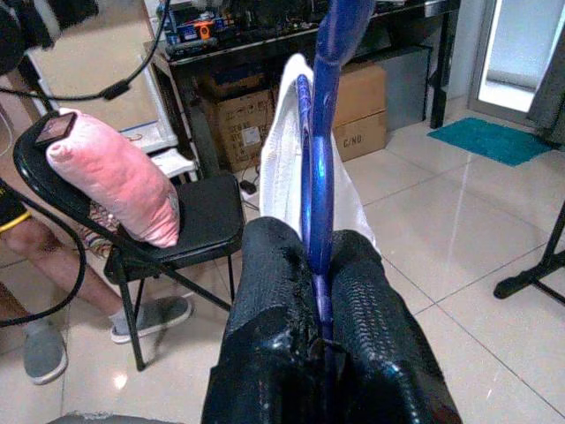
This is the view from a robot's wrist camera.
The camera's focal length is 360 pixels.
is the pink cushion thinner than 40 cm across
A. Yes
B. No
A

From end to end, how long is the pink cushion?
A. 33.8 cm
B. 73.6 cm
C. 15.6 cm
A

